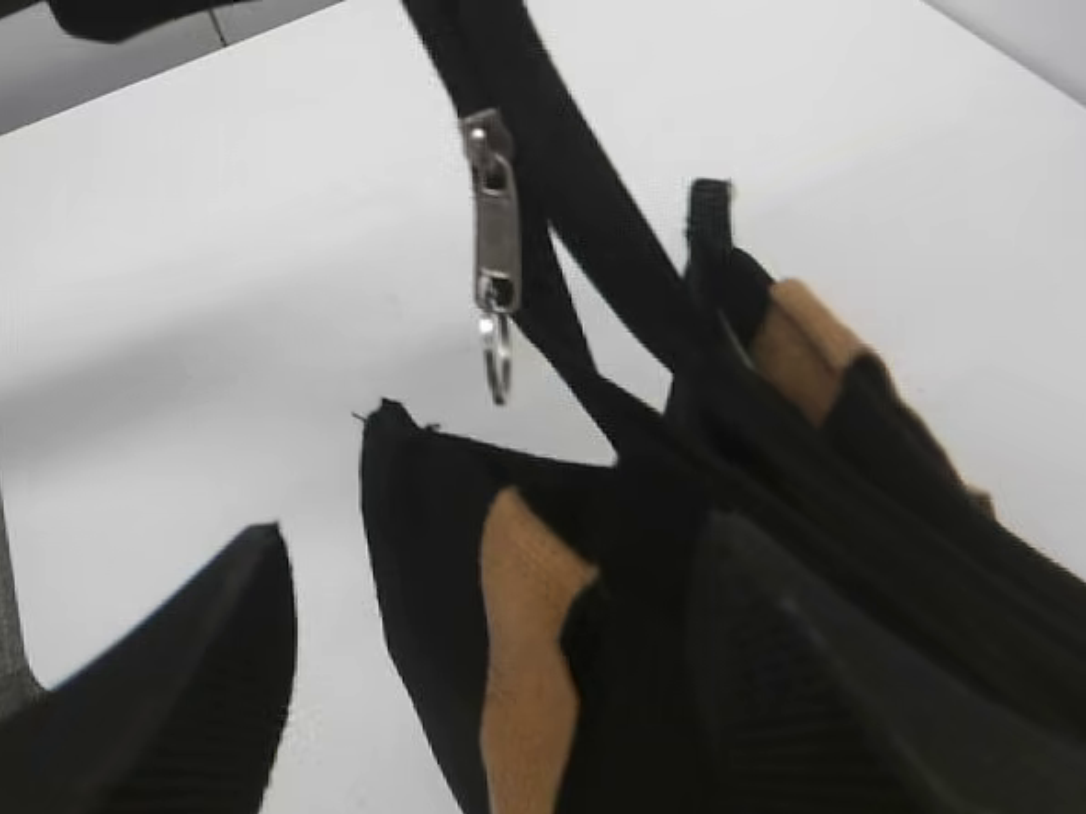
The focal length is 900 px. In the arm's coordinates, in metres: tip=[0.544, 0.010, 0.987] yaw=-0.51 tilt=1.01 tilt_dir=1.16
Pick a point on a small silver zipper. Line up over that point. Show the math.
Small silver zipper: pixel (487, 138)
Where the gripper would land: (544, 731)
Gap right in the picture ≈ 0.002 m
Gap up in the picture ≈ 0.072 m
Picture right, in the arm's axes = (cos(yaw), sin(yaw)) = (cos(-0.51), sin(-0.51)) = (0.873, -0.488)
Picture up, in the arm's axes = (-sin(yaw), cos(yaw)) = (0.488, 0.873)
Move = gap right · picture right + gap up · picture up = 0.002 · (0.873, -0.488) + 0.072 · (0.488, 0.873) = (0.037, 0.062) m
New position = tip + move = (0.544, 0.010) + (0.037, 0.062) = (0.581, 0.072) m
Length of the move = √(0.037² + 0.062²) = 0.072 m
Lined up before the move (within 0.02 m)? 0.072 ≥ 0.02, so no
